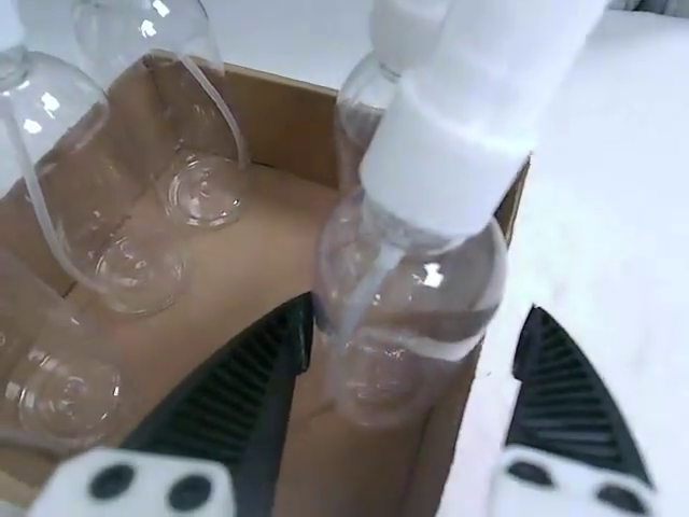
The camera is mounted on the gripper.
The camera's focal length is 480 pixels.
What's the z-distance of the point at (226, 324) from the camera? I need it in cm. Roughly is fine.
It's about 19cm away.
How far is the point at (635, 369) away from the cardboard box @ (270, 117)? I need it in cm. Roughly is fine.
Roughly 17cm in a straight line.
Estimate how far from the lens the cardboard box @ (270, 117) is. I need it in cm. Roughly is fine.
Approximately 20cm.
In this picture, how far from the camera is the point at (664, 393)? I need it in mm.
I'd say 176mm.
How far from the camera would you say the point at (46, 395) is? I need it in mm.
It's about 174mm away.
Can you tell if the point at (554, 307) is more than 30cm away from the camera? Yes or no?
no
